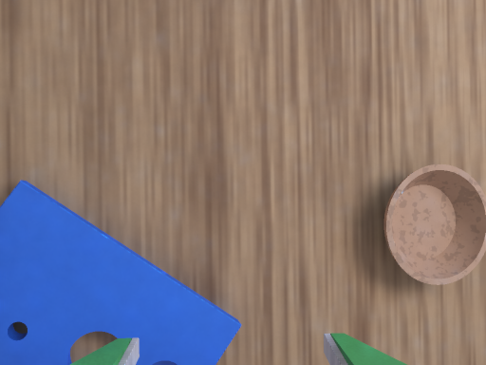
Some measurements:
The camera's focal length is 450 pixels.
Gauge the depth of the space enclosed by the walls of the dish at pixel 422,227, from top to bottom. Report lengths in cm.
1.4 cm
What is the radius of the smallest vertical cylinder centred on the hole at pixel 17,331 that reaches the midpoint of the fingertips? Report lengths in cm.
8.2 cm
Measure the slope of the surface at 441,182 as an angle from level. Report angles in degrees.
56°
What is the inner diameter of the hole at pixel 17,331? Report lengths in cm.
0.8 cm
